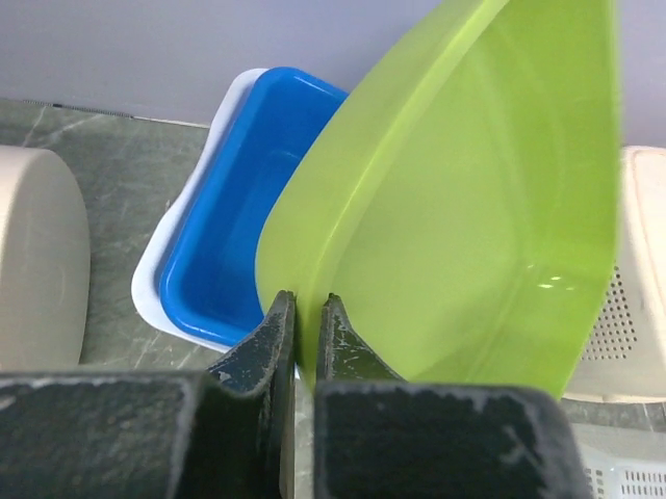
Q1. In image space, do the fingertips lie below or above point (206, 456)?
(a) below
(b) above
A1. (b)

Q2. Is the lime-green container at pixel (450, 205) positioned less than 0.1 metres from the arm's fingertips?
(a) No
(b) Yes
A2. (a)

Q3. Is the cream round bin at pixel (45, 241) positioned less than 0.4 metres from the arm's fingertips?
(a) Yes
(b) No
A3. (a)

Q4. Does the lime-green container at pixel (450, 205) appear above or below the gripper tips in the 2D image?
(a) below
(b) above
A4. (b)

